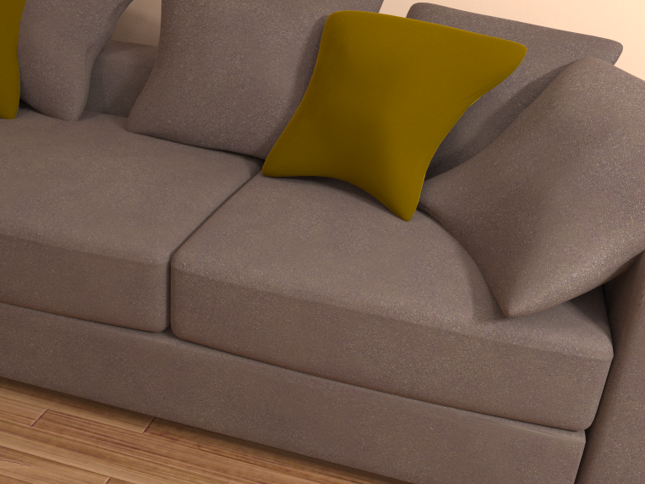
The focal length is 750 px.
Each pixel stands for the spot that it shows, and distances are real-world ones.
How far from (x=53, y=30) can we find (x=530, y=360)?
6.42 feet

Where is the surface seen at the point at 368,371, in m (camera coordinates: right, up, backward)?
(0.11, -0.30, -1.75)

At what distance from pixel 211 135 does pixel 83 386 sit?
2.88 ft

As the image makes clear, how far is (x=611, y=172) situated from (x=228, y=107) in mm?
1205

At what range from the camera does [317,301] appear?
1712 mm

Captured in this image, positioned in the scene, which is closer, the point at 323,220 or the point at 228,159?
the point at 323,220

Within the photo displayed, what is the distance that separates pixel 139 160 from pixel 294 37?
0.61 m

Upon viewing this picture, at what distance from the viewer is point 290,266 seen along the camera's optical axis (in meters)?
1.76

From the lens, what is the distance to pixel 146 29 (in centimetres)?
310

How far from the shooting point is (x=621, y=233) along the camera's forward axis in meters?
1.55

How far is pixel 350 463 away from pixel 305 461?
147 millimetres

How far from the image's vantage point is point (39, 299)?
192 centimetres

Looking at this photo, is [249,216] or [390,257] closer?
[390,257]

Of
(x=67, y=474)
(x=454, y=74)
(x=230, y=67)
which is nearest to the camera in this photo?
(x=67, y=474)

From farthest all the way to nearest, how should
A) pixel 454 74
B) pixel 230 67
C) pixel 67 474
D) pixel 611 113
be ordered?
pixel 230 67 > pixel 454 74 > pixel 67 474 > pixel 611 113

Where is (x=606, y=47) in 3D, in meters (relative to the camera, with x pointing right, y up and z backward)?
(0.78, 0.53, -2.06)

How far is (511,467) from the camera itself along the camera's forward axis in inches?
69.7

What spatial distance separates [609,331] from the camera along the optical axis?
167cm

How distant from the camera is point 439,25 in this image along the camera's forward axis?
2.13 metres

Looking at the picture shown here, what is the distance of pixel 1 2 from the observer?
8.47 ft

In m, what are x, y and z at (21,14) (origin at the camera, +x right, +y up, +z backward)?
(-1.07, 0.81, -2.61)

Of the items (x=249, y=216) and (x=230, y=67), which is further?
(x=230, y=67)

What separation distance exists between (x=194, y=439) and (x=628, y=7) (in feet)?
6.73
